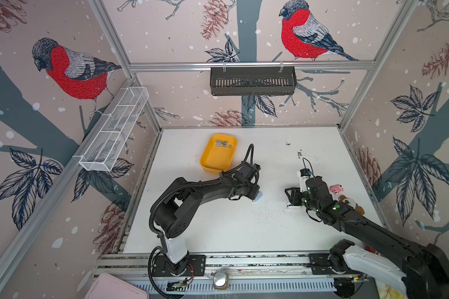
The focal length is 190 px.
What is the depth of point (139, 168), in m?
1.101
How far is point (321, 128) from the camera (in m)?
1.236
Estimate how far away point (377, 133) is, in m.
0.926
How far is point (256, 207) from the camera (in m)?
0.902
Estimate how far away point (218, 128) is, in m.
1.279
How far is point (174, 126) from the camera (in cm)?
127.3
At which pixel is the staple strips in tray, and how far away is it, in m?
(219, 143), 1.147 m
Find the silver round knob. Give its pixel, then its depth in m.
(220, 277), 0.630 m
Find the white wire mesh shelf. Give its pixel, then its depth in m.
(113, 127), 0.801 m
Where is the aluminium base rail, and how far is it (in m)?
(303, 272), 0.732 m
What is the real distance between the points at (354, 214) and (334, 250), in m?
0.179
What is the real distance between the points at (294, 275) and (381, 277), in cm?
30.8
